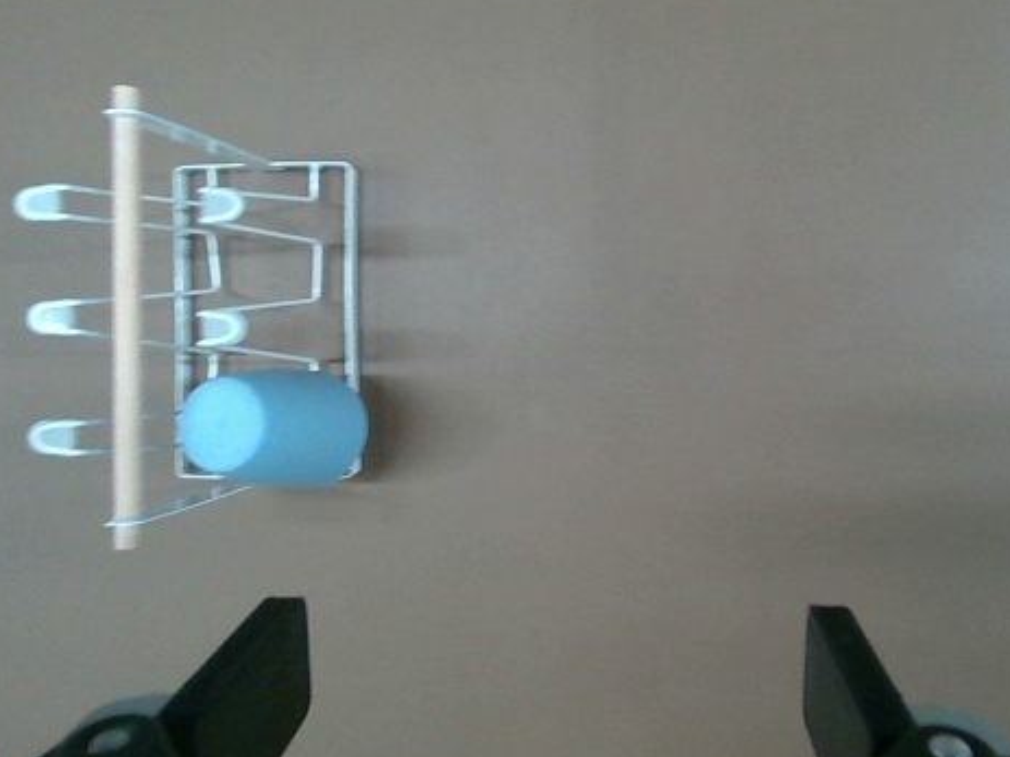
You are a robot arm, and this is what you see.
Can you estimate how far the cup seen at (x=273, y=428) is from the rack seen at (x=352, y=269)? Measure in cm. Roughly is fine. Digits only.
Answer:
18
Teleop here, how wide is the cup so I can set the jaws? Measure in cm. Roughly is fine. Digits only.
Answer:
7
